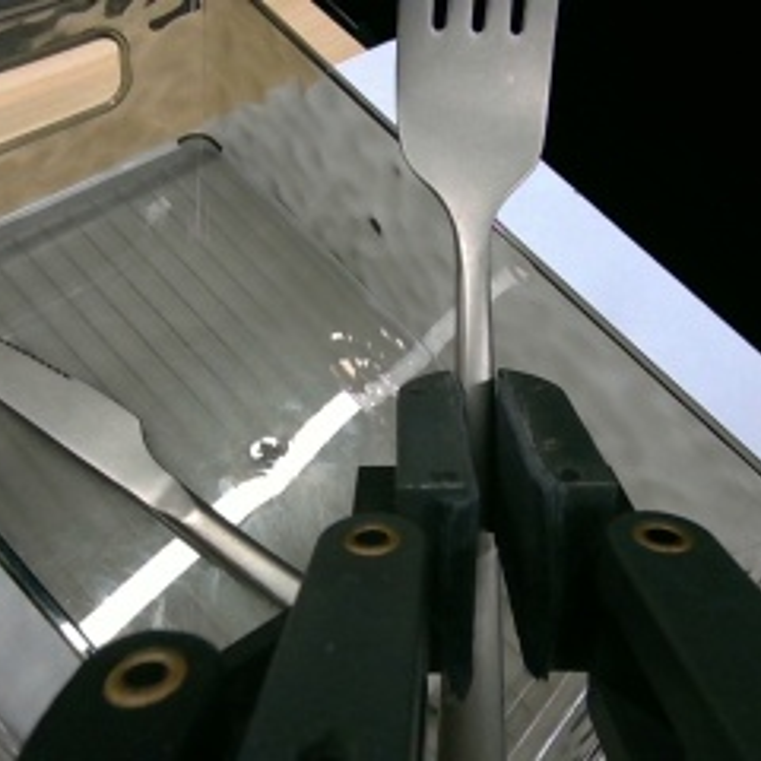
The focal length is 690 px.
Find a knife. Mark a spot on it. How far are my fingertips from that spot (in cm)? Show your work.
Where the fingertips would meet: at (476, 427), depth ≈ 11.4 cm
Knife: at (61, 404), depth ≈ 21.9 cm
Forward = object depth − fingertip depth = 21.9 − 11.4 = 10.5 cm
Right of the fingertips ≈ -12.3 cm
Down from the fingertips ≈ 0.0 cm
Distance = √(forward² + right² + down²) = √(10.5² + (-12.3)² + 0.0²) = 16.2 cm
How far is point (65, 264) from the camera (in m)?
0.246
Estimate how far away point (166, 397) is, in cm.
23.3
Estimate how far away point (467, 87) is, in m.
0.090
